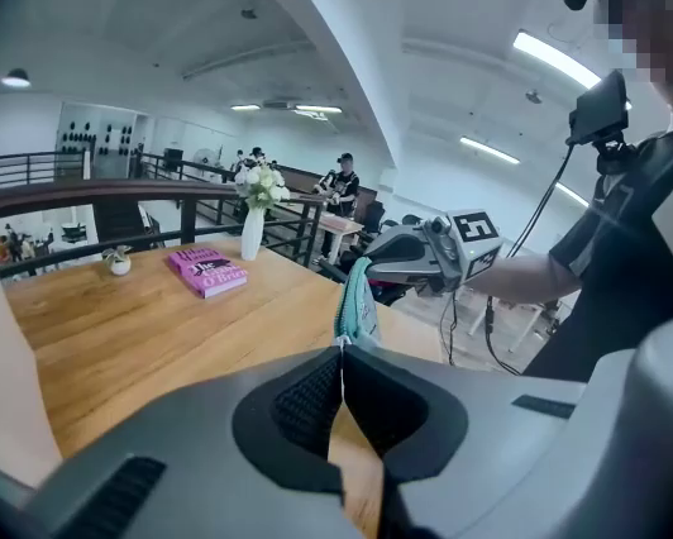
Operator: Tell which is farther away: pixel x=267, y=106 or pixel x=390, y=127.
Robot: Pixel x=267, y=106
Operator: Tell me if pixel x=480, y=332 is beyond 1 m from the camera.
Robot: Yep
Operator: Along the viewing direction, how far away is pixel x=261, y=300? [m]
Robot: Approximately 0.54 m
